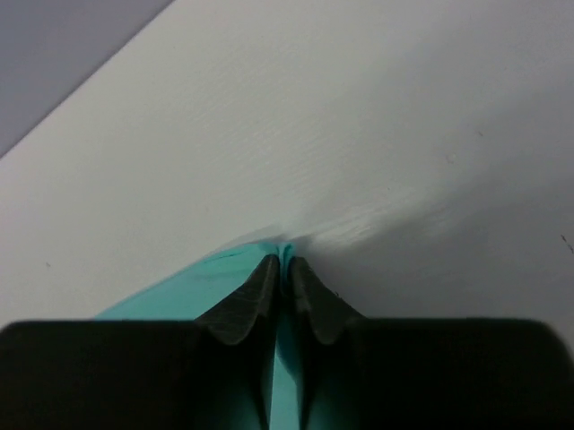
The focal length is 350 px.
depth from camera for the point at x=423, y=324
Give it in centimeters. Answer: 3.3
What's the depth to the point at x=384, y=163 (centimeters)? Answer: 13.3
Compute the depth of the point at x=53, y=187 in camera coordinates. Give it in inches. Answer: 8.8
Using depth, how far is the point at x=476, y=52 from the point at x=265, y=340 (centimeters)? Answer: 11.7
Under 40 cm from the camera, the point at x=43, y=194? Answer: Yes.
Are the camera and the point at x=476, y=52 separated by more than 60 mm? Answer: Yes.
